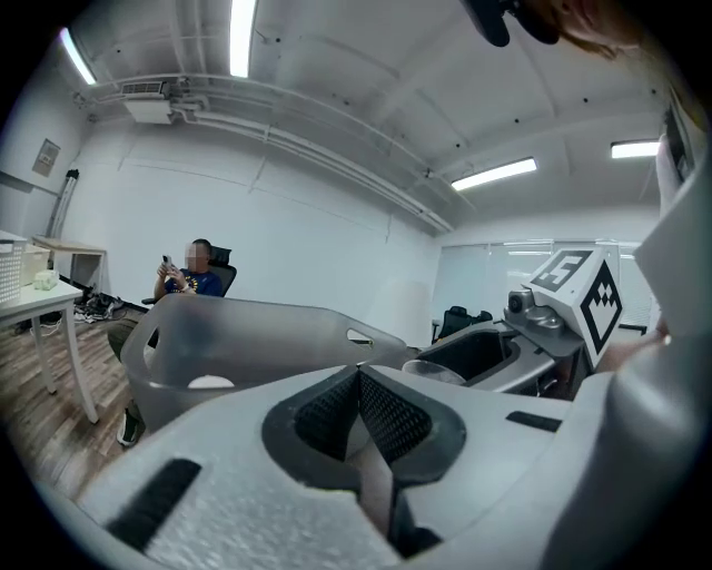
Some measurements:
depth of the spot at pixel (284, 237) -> 227.2 cm
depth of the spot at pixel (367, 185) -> 241.9 cm
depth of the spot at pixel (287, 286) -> 236.2 cm
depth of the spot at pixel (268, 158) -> 201.9 cm
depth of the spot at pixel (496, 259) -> 233.1 cm
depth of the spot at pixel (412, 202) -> 261.1 cm
